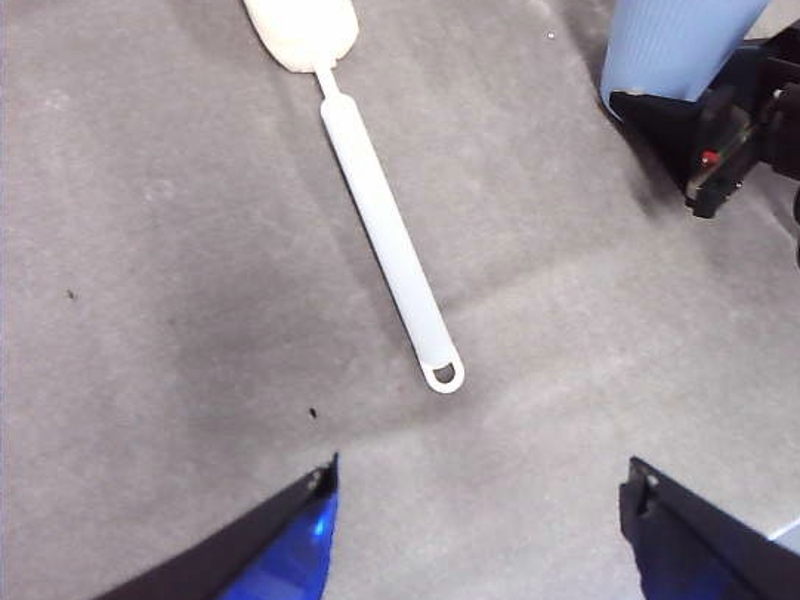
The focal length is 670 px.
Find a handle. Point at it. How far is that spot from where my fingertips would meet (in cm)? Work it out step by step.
Where the fingertips would meet: pixel (482, 482), depth: about 13.3 cm
Handle: pixel (436, 353), depth: about 33.4 cm
Forward = object depth - fingertip depth = 33.4 - 13.3 = 20.1 cm
Right of the fingertips: about -2.3 cm
Down from the fingertips: about -2.3 cm
Distance = sqrt(forward^2 + right^2 + down^2) = sqrt(20.1^2 + (-2.3)^2 + (-2.3)^2) = 20.4 cm
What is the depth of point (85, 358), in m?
0.304
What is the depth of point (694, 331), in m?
0.378
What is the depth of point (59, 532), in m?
0.279
